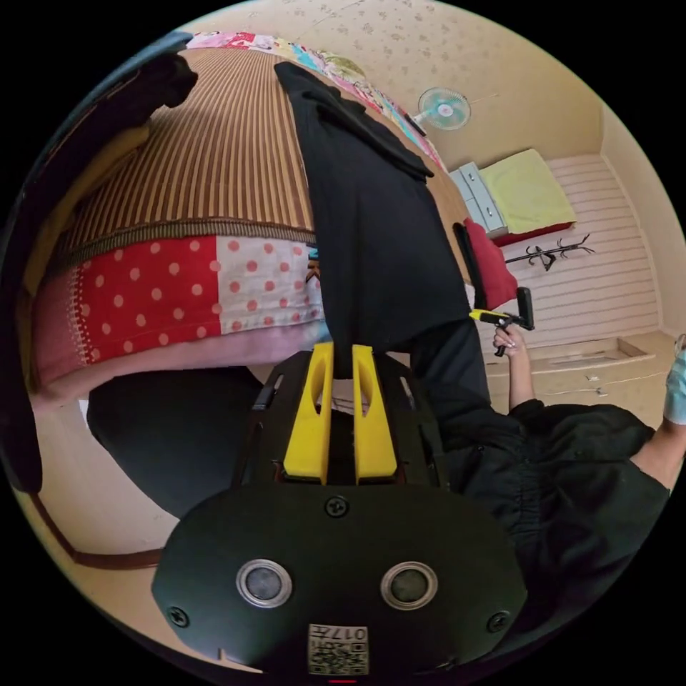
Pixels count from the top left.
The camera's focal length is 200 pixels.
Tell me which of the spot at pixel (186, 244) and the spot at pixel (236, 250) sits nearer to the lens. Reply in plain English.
The spot at pixel (186, 244) is nearer.

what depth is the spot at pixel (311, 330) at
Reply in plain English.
The spot at pixel (311, 330) sits about 27.9 cm away.

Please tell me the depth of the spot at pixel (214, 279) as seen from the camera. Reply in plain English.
15.8 cm from the camera.

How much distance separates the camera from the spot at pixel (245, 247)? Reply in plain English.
Depth: 17.1 cm.

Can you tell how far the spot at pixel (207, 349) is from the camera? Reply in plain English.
About 17.4 cm.

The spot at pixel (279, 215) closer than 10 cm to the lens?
no

